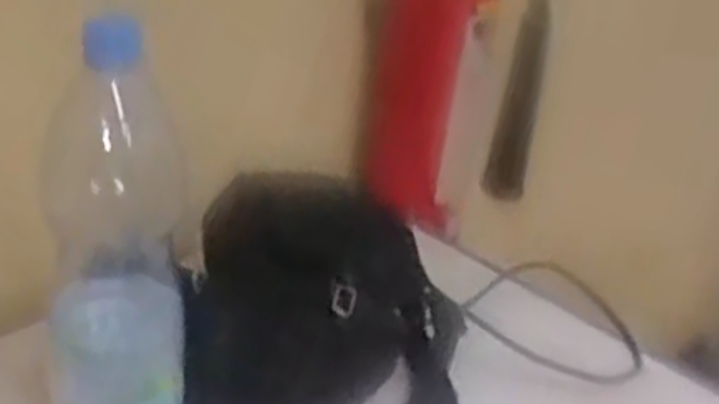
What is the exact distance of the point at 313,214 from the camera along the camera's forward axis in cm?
77.0

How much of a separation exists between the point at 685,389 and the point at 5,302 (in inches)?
21.18

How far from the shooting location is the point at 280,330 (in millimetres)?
789

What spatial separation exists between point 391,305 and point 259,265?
0.103 metres

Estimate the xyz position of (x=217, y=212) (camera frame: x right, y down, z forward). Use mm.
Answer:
(-103, 8, 761)

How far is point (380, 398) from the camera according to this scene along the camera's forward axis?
77.4 centimetres

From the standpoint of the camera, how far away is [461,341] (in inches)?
31.15

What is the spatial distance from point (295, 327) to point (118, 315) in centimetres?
18.4

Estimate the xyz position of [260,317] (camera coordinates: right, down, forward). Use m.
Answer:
(-0.074, 0.087, 0.788)

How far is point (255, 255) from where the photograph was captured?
0.774 metres

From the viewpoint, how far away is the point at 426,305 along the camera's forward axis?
2.586 ft

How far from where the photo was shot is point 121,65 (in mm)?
537

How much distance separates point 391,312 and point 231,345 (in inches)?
4.89

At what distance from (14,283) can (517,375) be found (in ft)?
1.336

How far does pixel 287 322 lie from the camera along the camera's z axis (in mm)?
789

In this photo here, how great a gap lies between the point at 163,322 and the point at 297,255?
152 mm

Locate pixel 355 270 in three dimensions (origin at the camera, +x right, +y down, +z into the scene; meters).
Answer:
(-0.003, 0.051, 0.783)

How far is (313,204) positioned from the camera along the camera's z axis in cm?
77.1
